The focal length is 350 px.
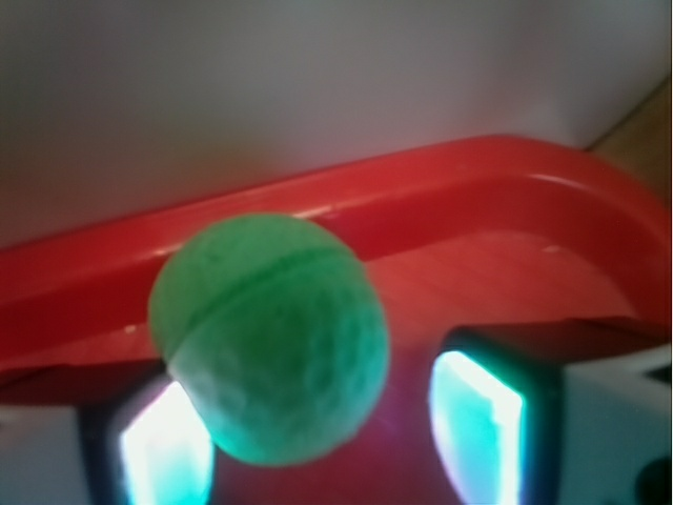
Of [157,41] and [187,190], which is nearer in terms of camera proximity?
[157,41]

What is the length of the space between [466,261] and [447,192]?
1.9cm

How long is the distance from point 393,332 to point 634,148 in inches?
3.13

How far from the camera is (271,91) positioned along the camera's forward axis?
0.06 metres

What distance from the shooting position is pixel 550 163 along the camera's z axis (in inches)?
3.15

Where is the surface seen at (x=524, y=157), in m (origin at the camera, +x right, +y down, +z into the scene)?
(0.049, -0.024, 0.080)

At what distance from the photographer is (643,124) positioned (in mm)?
79

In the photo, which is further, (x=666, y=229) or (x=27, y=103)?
(x=666, y=229)

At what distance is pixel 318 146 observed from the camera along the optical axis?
0.07 meters

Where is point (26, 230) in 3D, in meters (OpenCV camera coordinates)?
(-0.061, -0.006, 0.068)

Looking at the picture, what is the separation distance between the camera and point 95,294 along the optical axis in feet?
0.23

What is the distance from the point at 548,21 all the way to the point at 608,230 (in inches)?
2.09

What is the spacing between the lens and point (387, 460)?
0.07m

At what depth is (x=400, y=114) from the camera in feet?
0.23

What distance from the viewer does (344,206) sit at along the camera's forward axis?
0.239 feet

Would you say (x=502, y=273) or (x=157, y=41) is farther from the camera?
(x=502, y=273)

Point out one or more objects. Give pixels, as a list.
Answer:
- green ball [271,339]
